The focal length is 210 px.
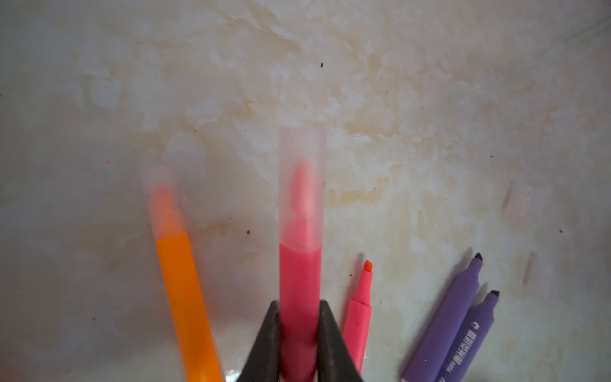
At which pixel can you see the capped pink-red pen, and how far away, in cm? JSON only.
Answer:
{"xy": [300, 281], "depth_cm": 7.1}

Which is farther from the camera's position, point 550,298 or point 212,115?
point 550,298

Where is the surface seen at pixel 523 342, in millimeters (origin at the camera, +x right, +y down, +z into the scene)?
(216, 135, 203)

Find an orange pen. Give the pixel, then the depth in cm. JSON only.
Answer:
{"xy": [180, 290], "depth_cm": 10.6}

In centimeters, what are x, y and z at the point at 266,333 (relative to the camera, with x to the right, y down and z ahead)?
(-1.0, 4.2, 6.8)

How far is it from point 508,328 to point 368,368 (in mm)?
156

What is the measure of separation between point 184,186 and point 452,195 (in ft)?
0.724

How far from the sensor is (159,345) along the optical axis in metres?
0.110

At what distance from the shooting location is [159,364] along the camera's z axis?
109 mm

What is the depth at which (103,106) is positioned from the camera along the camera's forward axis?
117 mm

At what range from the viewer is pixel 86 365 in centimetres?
10.1

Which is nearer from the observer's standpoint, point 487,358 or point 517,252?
point 487,358

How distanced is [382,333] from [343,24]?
0.758 ft

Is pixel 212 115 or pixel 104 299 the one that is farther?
pixel 212 115

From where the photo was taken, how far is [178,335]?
4.14 inches

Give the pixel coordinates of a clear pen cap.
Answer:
(302, 185)

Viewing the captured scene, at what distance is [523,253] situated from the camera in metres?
0.220

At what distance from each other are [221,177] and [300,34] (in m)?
0.121

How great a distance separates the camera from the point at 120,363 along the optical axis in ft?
0.343

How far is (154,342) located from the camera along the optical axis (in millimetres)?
110
